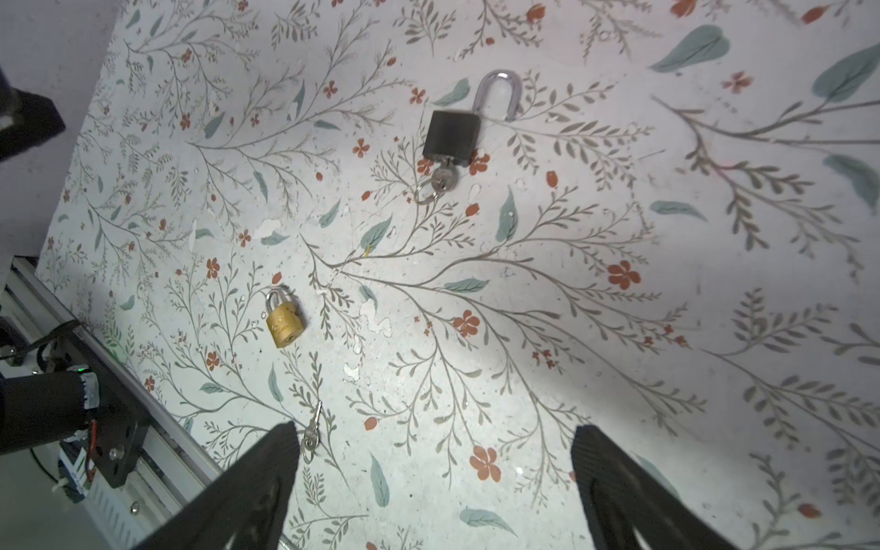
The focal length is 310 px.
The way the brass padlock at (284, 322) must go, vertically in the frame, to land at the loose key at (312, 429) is down.
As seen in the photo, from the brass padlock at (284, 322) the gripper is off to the right.
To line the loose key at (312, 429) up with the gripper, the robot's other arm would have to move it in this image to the right.
